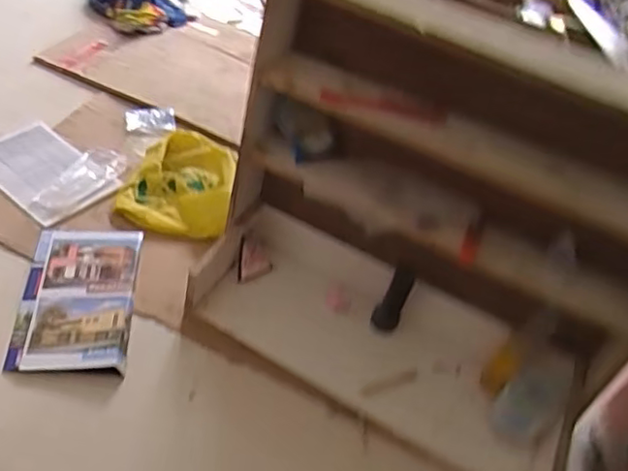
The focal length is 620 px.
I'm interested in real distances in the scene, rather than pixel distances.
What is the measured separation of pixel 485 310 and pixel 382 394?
0.754 feet

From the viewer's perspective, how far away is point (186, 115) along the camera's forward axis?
1.521 m

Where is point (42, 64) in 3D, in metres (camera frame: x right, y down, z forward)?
(-0.731, -0.461, 1.594)

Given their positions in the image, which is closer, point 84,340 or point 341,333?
point 84,340

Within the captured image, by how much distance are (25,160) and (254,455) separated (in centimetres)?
82.9

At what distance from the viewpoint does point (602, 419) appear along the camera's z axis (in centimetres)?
108.0

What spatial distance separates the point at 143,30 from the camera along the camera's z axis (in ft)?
5.765

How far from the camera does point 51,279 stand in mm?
1116

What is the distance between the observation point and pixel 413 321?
119.2 cm

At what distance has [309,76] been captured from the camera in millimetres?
957

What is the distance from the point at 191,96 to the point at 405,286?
83.4cm

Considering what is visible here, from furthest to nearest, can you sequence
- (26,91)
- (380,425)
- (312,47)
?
(26,91)
(380,425)
(312,47)

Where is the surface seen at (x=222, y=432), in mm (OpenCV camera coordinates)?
(-152, 326, 1015)

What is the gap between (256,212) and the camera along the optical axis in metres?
1.229

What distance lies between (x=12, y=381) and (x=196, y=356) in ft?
1.010

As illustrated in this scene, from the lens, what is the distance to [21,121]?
1.417m

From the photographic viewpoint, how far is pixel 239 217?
1167 millimetres

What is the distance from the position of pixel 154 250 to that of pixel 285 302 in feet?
0.938

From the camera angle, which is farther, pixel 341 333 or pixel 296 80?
pixel 341 333

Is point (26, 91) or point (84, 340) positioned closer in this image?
point (84, 340)

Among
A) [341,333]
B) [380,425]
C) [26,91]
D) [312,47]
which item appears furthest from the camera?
[26,91]

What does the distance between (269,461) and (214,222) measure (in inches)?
19.07

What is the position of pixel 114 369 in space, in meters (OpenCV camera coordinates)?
(-0.335, 0.226, 1.013)
